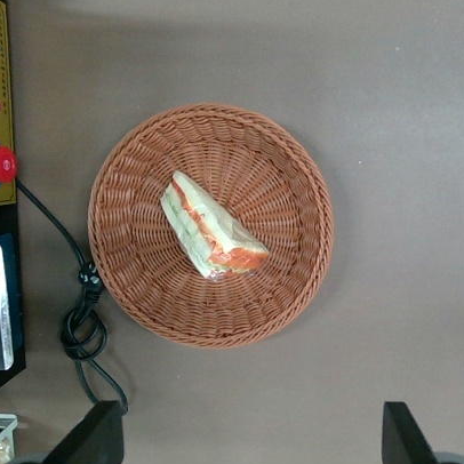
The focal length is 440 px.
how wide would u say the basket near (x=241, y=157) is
29.1 centimetres
